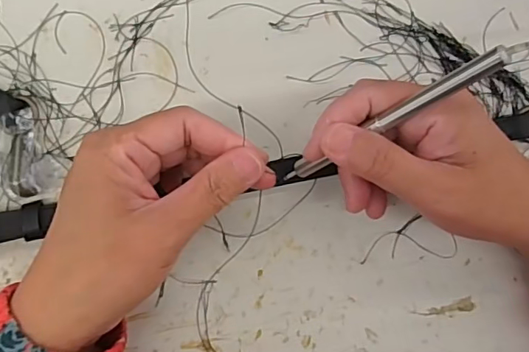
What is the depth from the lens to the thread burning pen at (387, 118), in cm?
24.1
